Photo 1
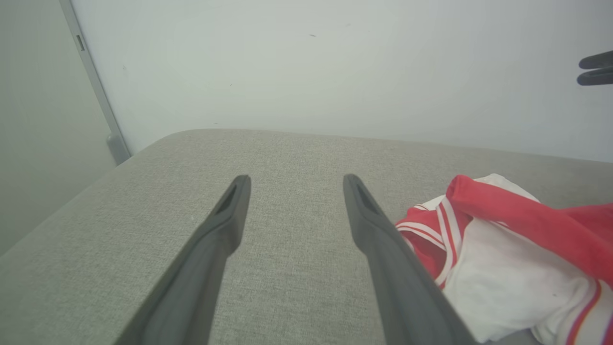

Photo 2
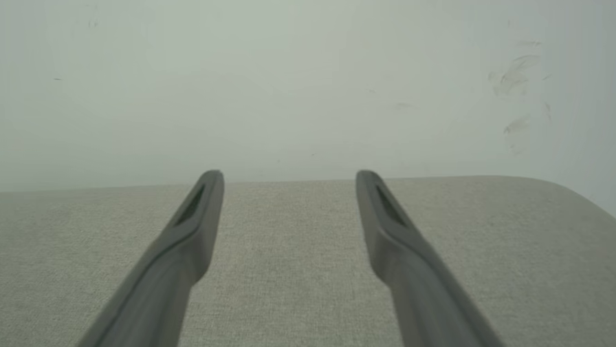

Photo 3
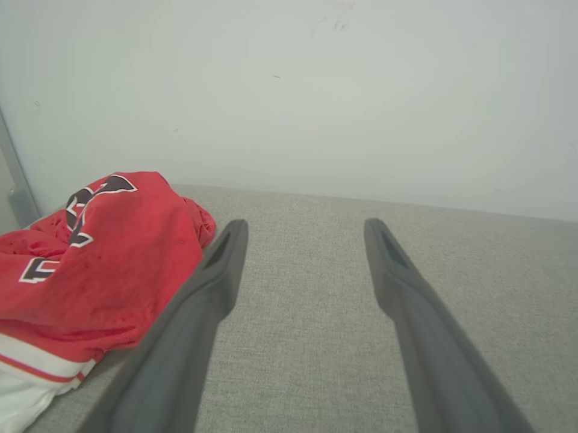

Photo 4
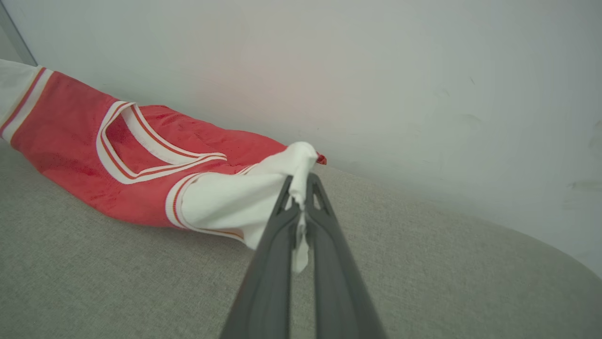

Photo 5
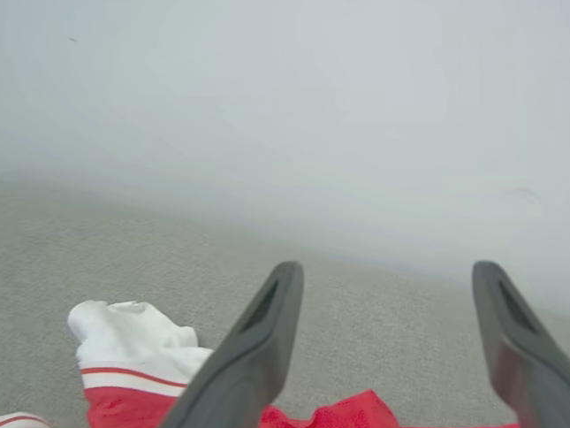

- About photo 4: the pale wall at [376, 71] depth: 36 centimetres
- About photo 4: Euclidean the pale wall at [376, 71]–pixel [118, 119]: 37 centimetres
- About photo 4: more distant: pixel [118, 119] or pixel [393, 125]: pixel [393, 125]
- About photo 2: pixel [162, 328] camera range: 7 centimetres
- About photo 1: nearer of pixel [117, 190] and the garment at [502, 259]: the garment at [502, 259]
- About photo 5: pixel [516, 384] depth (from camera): 7 centimetres
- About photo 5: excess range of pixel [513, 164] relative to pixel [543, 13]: 8 centimetres
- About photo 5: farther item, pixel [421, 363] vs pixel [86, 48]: pixel [86, 48]
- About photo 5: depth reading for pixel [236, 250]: 50 centimetres
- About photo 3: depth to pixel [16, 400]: 20 centimetres
